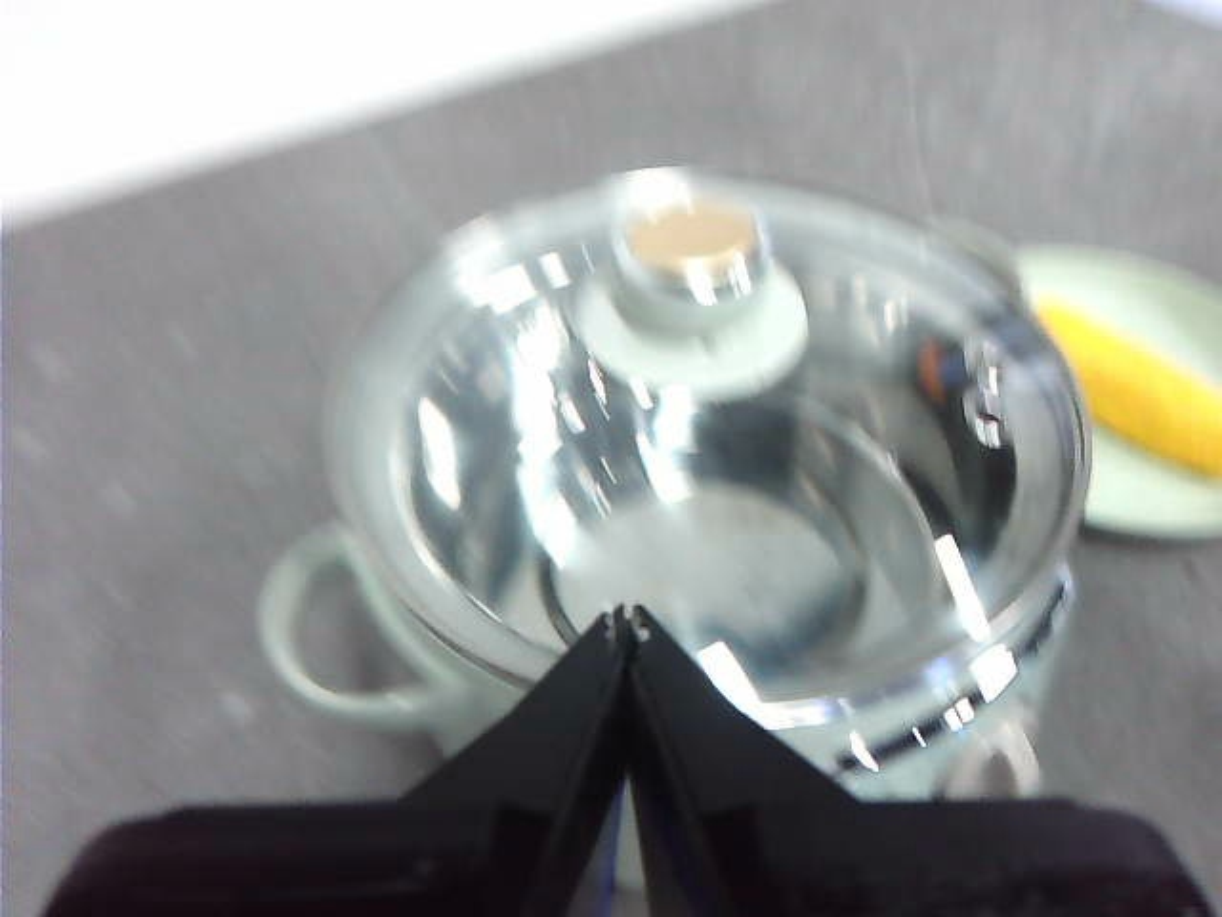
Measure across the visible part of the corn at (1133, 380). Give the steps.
Actual size ≈ 4.2 cm
Endpoints: (1107, 427), (1149, 352)
Size in the image = √((1149 − 1107)² + (427 − 352)²) = 86 px
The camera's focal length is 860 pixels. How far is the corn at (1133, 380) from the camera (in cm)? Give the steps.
Depth = focal length × actual size / size in the image = 860 × 4.2 / 86 = 42.0 cm
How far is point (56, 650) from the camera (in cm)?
40.6
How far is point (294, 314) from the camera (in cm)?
58.1
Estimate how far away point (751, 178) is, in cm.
65.6
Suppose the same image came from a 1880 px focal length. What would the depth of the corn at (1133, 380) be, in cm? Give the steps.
Depth = focal length × actual size / size in the image = 1880 × 4.2 / 86 = 91.8 cm
